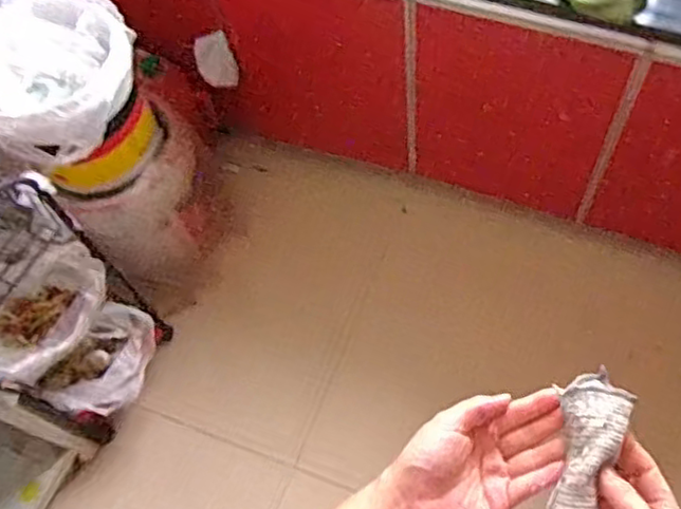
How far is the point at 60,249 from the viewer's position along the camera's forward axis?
1.076 meters

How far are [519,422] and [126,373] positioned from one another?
0.972 metres

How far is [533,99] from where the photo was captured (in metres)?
1.281

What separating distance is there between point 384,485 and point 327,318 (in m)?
1.007

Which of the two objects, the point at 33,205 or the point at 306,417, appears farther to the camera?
the point at 306,417

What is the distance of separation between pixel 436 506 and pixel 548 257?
42.23 inches

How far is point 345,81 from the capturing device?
4.775ft

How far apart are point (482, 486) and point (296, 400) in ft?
3.217

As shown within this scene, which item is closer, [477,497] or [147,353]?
[477,497]

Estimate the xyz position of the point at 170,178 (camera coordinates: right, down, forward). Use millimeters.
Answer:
(-313, -147, 1317)

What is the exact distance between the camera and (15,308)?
116.2 centimetres

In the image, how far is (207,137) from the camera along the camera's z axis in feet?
4.580

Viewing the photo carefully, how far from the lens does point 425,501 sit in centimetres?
47.7

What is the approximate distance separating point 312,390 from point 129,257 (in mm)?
457

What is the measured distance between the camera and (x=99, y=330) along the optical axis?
1310 mm

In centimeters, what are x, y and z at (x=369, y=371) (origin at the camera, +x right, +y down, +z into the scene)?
(6.9, 24.3, 145.9)

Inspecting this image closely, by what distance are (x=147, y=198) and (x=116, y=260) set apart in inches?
5.01

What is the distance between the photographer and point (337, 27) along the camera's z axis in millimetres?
1400

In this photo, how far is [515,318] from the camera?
1491mm

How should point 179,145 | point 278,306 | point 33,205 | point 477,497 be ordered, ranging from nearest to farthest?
1. point 477,497
2. point 33,205
3. point 179,145
4. point 278,306

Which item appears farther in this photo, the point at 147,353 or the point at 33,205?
the point at 147,353

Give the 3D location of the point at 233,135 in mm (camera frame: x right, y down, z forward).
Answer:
(-220, -255, 1452)

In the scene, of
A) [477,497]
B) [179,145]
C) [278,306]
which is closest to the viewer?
[477,497]
